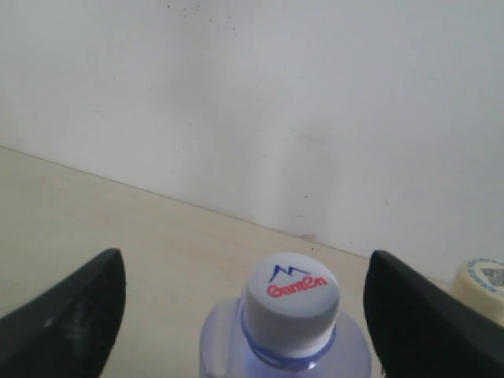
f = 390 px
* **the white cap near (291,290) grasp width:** 3.1 cm.
